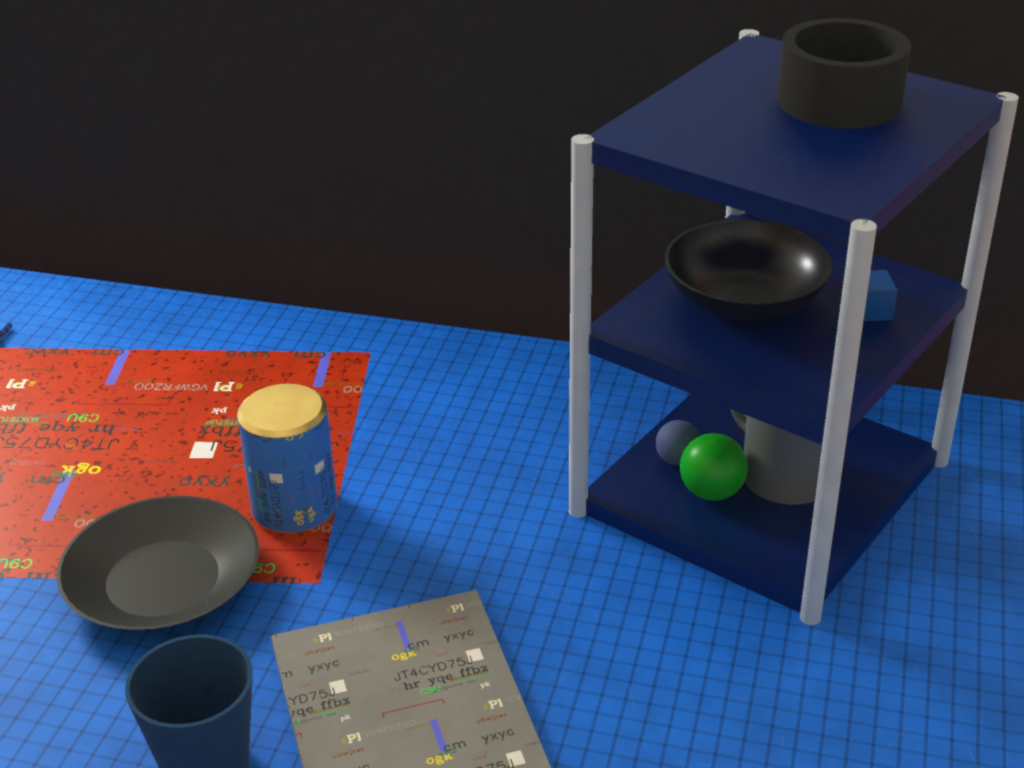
Q: What's the depth to the surface at <772, 237>?
A. 1.2m B. 0.6m C. 0.9m D. 1.7m
A: A
Q: what depth is the can near <288, 458> at
A. 0.7m B. 1.2m C. 2.0m
A: B
Q: I need to know: is the ball near <713, 466> over 2m from the camera?
A. No B. Yes
A: A
Q: Can you measure the ball near <713, 466> to the can near <288, 458>?
A. 0.4m B. 0.5m
A: A
Q: How far away does the surface at <227, 417> sit from the point where this was shot?
A. 1.4m B. 5.0m C. 2.6m D. 9.3m
A: A
Q: what is distance of the plate near <157, 562> to the camera
A. 2.5m B. 1.2m C. 0.6m
A: B
Q: distance from camera to the surface at <230, 527>?
A. 1.3m B. 5.2m C. 2.5m
A: A
Q: Is the surface at <443, 443> nearer than 3m to the camera or not?
A. Yes B. No
A: A
